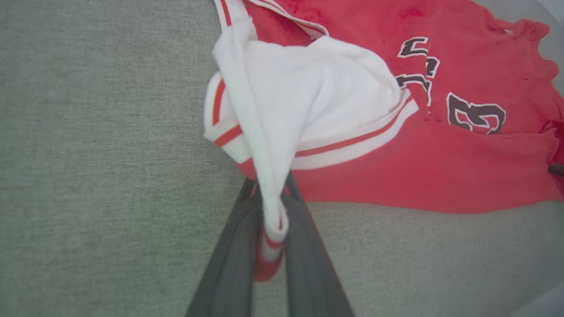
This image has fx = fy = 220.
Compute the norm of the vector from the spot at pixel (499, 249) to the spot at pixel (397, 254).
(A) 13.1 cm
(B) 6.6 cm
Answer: A
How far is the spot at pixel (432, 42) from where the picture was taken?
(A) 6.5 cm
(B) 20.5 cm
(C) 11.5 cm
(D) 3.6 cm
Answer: B
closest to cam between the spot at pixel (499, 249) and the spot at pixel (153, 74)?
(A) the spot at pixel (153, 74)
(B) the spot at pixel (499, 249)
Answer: A
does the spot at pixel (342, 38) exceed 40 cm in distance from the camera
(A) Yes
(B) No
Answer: B
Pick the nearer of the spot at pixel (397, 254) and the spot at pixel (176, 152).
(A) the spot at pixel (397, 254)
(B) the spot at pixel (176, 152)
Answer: B
